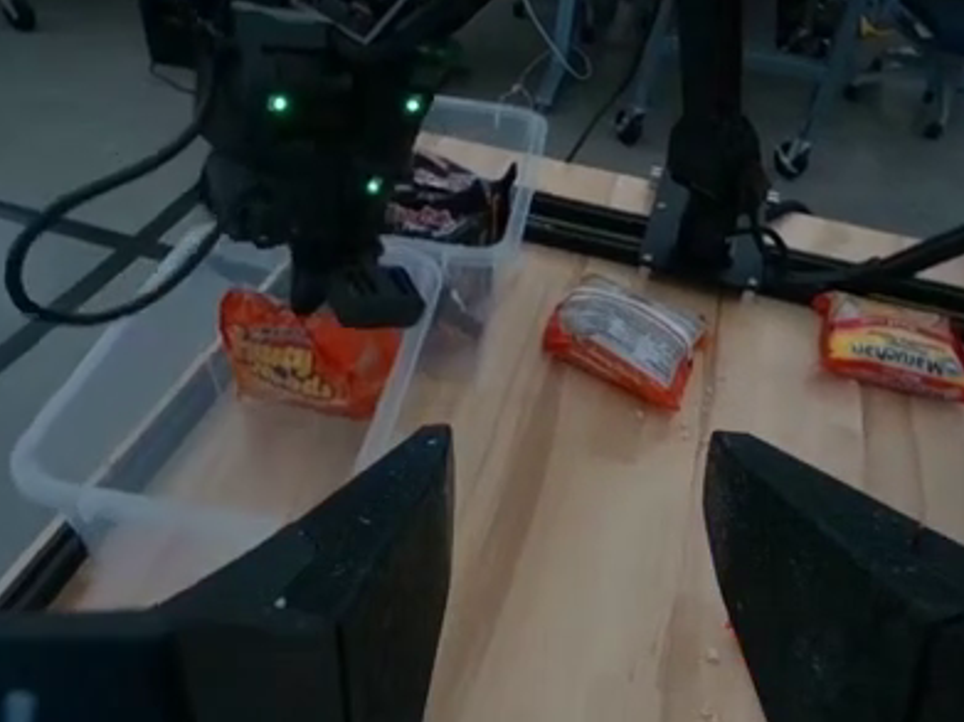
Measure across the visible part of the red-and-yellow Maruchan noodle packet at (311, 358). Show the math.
Actual size: about 12.0 cm
Edge pixels: (222, 336), (385, 377)
Apparent size = sqrt((385 - 222)^2 + (377 - 336)^2) = 168 px
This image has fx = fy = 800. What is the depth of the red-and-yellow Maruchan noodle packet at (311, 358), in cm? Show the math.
Distance from the camera = focal length * actual size / apparent size = 800 * 12.0 / 168 = 57.1 cm
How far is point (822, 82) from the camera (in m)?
3.19
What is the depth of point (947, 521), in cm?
62.4
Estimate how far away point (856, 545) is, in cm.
7.1
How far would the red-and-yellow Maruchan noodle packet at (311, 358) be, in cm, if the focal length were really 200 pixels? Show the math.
Distance from the camera = focal length * actual size / apparent size = 200 * 12.0 / 168 = 14.3 cm
